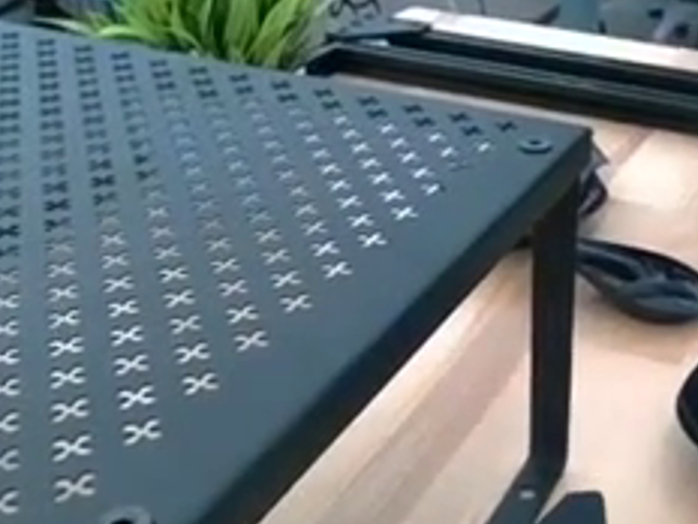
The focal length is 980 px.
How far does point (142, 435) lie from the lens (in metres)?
0.182

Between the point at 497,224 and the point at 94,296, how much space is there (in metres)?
0.094

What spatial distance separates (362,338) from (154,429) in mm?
44

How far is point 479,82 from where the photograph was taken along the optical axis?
0.720 m

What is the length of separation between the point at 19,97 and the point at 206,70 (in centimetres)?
5.7

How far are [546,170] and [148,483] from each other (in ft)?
0.487

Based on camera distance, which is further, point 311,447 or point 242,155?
point 242,155

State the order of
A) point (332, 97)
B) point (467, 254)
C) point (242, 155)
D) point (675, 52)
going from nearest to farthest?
point (467, 254), point (242, 155), point (332, 97), point (675, 52)

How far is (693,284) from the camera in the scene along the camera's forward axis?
0.449m

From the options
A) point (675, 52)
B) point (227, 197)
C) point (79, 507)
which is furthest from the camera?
point (675, 52)

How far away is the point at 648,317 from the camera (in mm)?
447

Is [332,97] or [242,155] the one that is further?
[332,97]

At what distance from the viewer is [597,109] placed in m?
0.674

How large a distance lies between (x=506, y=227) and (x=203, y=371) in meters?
0.091

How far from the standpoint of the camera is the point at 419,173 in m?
0.276

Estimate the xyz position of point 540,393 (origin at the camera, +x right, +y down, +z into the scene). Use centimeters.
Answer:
(6.8, 4.6, 34.3)

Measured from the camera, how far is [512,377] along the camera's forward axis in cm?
41.5

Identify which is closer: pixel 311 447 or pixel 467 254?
pixel 311 447

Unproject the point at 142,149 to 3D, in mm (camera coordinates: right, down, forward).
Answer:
(-55, -31, 299)

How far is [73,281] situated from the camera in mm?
234

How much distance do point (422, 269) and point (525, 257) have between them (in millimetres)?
290

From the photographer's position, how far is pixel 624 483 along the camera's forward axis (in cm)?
34.9

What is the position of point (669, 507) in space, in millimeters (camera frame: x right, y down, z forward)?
(115, 89, 335)
